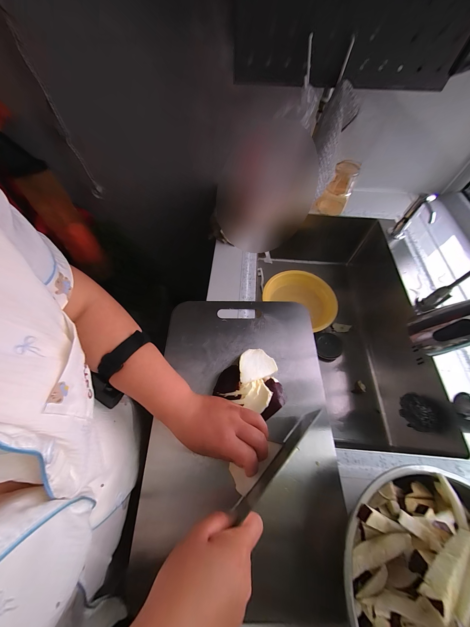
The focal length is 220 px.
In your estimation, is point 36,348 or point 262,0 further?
point 262,0

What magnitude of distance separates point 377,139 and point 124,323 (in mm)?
1047

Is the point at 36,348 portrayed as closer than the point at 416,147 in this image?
Yes

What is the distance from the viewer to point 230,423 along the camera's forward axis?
0.294 m

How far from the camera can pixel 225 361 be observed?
0.418 metres

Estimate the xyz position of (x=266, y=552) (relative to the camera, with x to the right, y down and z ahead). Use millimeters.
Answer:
(55, 424, 386)

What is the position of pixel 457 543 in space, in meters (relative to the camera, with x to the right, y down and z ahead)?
(0.227, 0.234, 0.222)

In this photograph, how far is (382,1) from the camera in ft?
0.846

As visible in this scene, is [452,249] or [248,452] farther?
[452,249]

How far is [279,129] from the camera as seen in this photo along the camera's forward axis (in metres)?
0.494

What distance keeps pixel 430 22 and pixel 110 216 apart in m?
0.911

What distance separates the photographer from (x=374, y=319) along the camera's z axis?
2.545ft

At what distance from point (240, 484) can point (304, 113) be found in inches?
23.65

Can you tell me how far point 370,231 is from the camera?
67.1 cm

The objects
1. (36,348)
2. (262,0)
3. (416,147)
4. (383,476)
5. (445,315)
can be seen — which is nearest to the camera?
(36,348)

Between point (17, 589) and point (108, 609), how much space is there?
256 mm

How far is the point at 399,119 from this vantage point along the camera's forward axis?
2.317 ft

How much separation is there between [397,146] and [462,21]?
647 mm

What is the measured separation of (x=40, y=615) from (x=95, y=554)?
0.325 ft

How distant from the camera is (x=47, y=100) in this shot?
0.526 meters

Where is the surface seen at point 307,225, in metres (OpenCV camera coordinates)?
(0.229, -0.277, 0.686)

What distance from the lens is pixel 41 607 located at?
0.530ft

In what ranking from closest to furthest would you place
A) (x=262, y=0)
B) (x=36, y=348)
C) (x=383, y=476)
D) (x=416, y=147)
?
(x=36, y=348) → (x=383, y=476) → (x=262, y=0) → (x=416, y=147)
